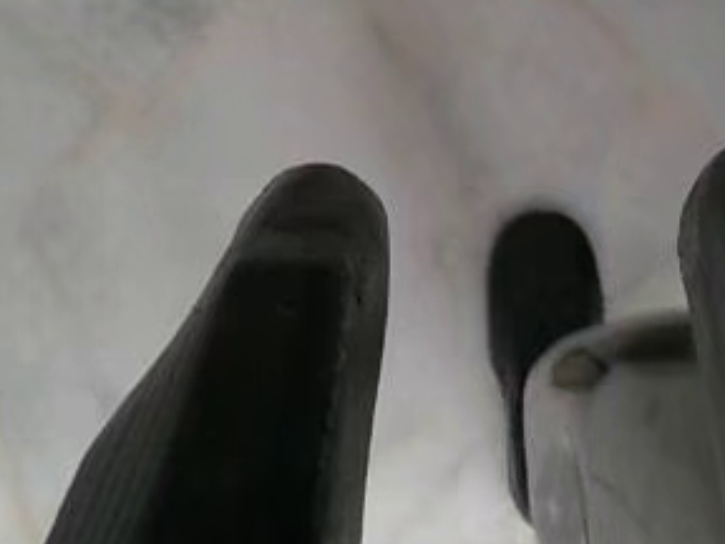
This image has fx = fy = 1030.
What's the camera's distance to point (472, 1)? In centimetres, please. 62.1 cm.
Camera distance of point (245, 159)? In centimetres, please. 65.1 cm.
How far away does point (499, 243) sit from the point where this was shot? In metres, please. 0.640 m.
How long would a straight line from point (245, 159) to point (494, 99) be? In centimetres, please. 15.9 cm.
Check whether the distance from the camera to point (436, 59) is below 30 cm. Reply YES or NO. NO.
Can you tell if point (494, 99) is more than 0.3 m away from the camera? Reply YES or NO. YES.
